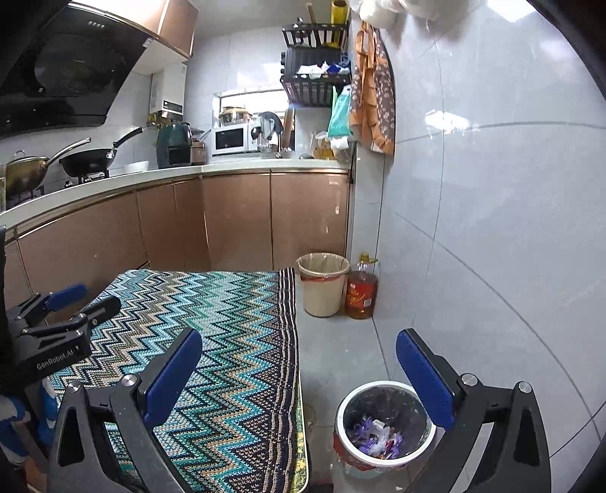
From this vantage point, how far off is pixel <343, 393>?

79.9 centimetres.

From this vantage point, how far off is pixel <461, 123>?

36.6 centimetres.

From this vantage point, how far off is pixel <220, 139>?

169.7 centimetres.

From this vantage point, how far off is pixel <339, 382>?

85.7 centimetres.

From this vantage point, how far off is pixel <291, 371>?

35.4 centimetres.

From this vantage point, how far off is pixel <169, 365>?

7.8 centimetres.

